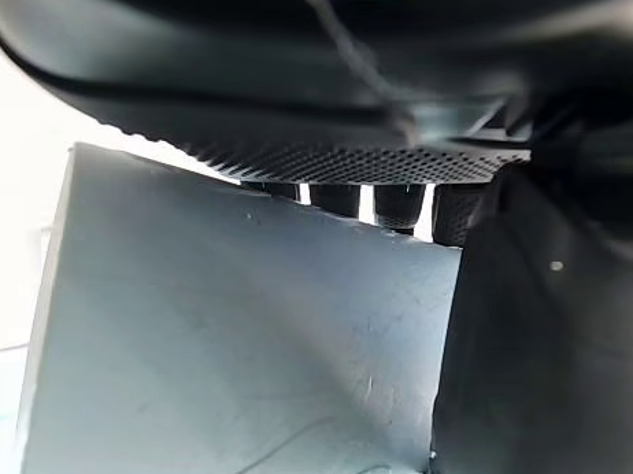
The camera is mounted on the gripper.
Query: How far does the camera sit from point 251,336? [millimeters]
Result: 73 mm
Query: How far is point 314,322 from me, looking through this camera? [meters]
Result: 0.078 m
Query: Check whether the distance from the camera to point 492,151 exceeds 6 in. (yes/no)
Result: no
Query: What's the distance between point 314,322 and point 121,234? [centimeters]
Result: 3.5 cm
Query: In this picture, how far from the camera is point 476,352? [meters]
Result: 0.059 m
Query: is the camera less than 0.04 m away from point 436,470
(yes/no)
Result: no
